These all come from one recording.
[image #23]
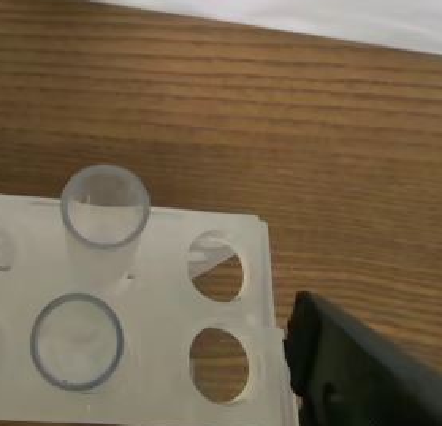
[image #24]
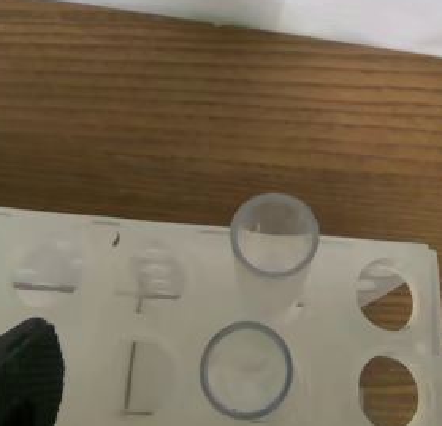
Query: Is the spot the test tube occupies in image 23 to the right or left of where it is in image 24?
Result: left
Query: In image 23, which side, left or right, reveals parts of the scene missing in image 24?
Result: right
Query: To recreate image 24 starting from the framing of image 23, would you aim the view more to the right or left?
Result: left
